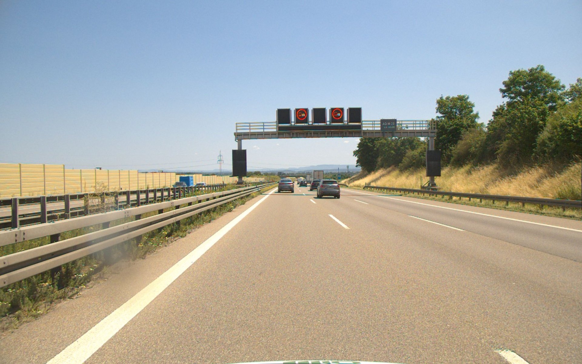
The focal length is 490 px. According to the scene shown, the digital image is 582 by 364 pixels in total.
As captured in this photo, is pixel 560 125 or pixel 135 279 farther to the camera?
pixel 560 125

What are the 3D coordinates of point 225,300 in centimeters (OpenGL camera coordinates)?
(-89, -145, -616)

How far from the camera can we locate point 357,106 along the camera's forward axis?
172ft

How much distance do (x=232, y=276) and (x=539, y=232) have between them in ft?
35.3

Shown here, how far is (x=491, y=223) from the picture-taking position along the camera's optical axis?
1759cm

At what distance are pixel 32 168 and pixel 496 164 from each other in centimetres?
4854

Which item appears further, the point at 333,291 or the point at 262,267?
the point at 262,267

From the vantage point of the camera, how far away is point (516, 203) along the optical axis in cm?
2813

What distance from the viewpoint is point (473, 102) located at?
78.7 meters

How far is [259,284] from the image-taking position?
710 centimetres

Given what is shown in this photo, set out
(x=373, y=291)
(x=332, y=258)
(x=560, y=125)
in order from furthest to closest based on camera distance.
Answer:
(x=560, y=125) → (x=332, y=258) → (x=373, y=291)

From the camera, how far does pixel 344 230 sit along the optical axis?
15.0 meters

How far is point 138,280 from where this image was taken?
24.1ft

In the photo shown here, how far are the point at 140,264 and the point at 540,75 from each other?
50.7 m

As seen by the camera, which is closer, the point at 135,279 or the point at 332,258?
the point at 135,279

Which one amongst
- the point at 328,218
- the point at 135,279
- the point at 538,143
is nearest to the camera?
the point at 135,279

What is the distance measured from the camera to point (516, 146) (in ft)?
146

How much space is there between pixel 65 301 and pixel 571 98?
45529 mm

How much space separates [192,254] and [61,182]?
187 ft

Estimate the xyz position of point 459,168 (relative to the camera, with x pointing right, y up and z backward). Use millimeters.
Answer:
(18571, 1101, -55647)

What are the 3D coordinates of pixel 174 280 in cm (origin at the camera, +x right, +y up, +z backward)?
(-183, -145, -737)

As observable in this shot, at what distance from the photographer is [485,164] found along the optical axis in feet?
160

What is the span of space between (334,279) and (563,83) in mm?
51505
